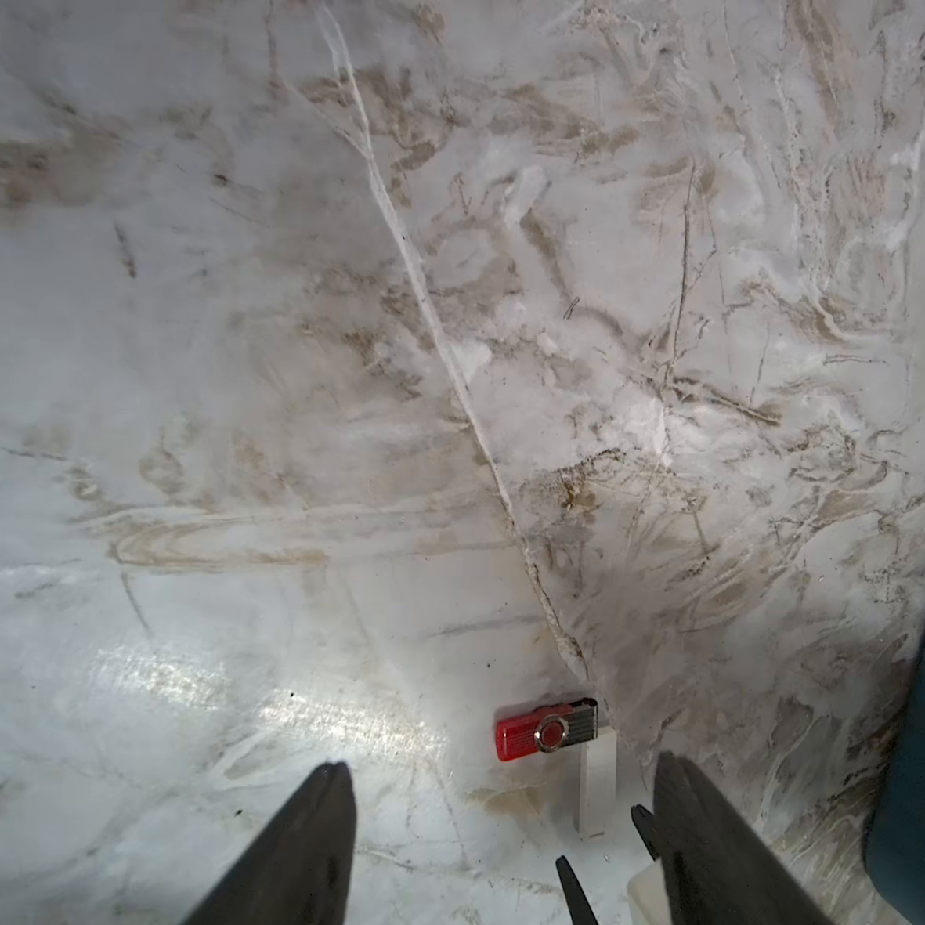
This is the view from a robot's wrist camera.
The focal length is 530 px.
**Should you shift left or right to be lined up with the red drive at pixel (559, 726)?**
right

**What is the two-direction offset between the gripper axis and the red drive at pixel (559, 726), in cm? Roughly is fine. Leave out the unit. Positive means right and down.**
3, 13

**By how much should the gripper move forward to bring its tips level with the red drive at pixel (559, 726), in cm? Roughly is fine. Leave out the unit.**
12

